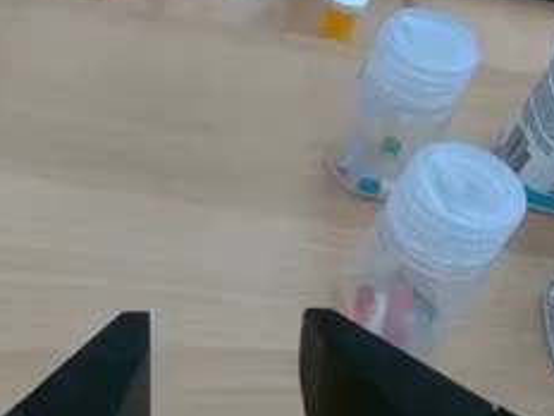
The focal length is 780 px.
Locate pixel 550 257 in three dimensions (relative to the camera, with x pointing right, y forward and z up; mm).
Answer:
(93, 288, -17)

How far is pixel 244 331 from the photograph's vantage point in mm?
234

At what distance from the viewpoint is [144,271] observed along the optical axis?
0.782 ft

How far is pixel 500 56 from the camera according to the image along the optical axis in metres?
0.628

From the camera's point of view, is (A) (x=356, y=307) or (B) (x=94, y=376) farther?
(A) (x=356, y=307)

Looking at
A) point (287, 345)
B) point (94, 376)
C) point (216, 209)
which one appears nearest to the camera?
point (94, 376)

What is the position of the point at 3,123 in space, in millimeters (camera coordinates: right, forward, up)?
(-98, 264, 30)

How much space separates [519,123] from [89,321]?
175mm

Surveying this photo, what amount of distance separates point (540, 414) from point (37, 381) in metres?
0.147

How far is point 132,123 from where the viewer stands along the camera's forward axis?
28.0 cm

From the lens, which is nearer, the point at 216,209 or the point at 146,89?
the point at 216,209

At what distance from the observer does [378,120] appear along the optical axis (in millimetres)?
262

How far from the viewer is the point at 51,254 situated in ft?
0.765

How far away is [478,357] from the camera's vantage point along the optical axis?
25.0cm

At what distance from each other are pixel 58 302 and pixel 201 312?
0.142 ft

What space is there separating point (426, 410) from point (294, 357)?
15.9 cm

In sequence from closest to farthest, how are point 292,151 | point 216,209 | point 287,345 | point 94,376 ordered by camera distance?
1. point 94,376
2. point 287,345
3. point 216,209
4. point 292,151

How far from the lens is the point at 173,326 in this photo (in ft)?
0.749

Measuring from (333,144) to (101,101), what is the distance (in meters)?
0.089

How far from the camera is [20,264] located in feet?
0.746

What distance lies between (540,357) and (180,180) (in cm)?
12.8

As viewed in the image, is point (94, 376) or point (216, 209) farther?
point (216, 209)

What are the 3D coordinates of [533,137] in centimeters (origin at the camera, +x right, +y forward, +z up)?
(8.8, 28.9, 2.5)
